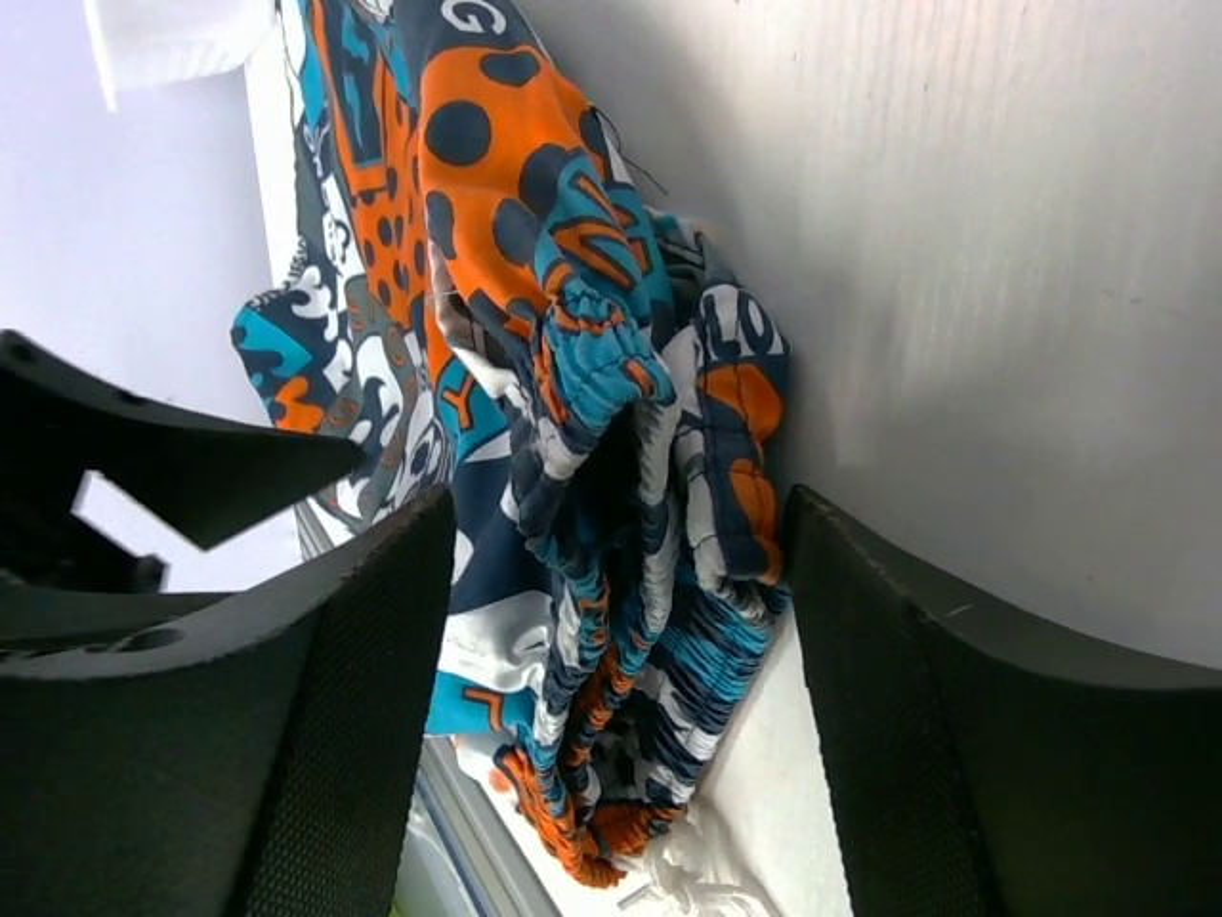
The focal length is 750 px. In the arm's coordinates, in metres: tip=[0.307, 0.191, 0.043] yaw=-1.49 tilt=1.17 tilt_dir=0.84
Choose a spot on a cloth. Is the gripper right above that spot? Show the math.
Cloth: at (537, 342)
Where the gripper would land: (724, 528)
Error right in the image ≈ 0.021 m, ignoring height (the point only appears left of the landing spot because of the viewpoint)
Error up in the image ≈ 0.040 m
Image right, in the arm's axes = (cos(yaw), sin(yaw)) = (cos(-1.49), sin(-1.49)) = (0.081, -0.997)
Image up, in the arm's axes = (-sin(yaw), cos(yaw)) = (0.997, 0.081)
Move = error right × image right + error up × image up = 0.021 × (0.081, -0.997) + 0.040 × (0.997, 0.081) = (0.042, -0.018) m
Goal = tip + move = (0.307, 0.191) + (0.042, -0.018) = (0.349, 0.173) m
Length of the move = √(0.042² + (-0.018)²) = 0.046 m
Lined up (within 0.02 m)? 0.046 ≥ 0.02, so no
